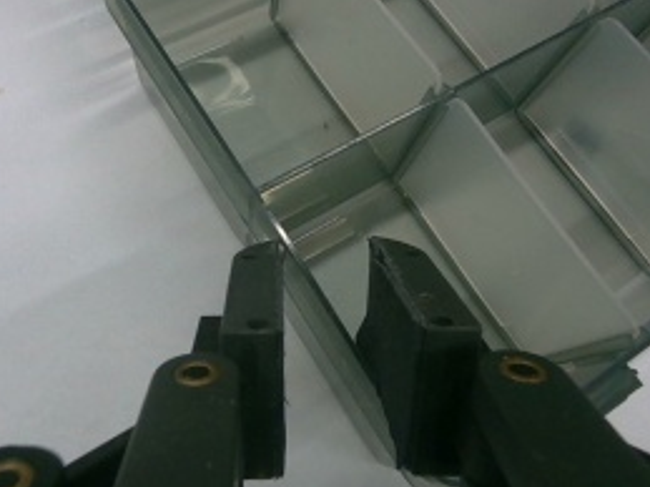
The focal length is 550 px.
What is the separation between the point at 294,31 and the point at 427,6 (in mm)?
50

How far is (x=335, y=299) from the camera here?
0.140m

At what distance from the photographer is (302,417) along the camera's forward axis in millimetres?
131

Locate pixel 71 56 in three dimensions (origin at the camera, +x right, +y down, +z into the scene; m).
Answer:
(-0.075, -0.055, 0.156)

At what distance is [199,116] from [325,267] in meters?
0.054

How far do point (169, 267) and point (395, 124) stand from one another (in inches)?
2.64

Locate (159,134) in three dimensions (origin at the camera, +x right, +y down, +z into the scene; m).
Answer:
(-0.047, -0.031, 0.152)

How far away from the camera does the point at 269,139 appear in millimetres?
156

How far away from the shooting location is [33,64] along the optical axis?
15.2 cm

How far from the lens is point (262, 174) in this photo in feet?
0.497

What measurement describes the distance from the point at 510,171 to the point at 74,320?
0.106 meters

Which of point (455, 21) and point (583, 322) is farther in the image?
point (455, 21)

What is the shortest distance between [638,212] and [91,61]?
0.162 m

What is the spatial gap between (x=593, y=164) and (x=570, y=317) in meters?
0.060

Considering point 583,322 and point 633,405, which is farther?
point 633,405

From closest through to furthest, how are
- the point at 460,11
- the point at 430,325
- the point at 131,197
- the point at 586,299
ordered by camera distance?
the point at 430,325, the point at 586,299, the point at 131,197, the point at 460,11

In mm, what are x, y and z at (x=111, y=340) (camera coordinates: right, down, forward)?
(-52, 24, 129)

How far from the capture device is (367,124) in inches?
6.00

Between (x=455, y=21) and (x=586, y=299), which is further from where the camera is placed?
(x=455, y=21)

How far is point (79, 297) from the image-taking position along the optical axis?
5.17 inches

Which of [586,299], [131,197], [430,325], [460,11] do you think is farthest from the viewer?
[460,11]

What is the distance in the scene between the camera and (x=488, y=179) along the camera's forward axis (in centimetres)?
12.2

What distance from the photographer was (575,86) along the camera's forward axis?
15.1 cm
